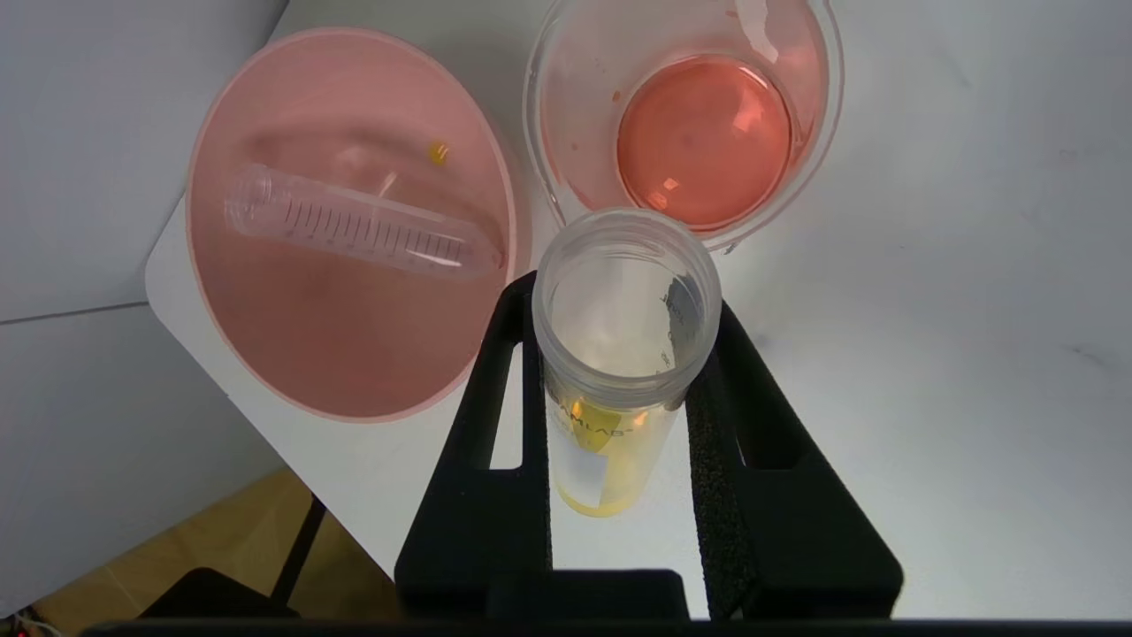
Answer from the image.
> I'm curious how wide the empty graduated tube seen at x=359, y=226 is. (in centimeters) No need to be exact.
~3 cm
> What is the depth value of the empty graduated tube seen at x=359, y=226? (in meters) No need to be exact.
~0.25 m
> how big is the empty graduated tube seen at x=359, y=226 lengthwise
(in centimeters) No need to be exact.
~12 cm
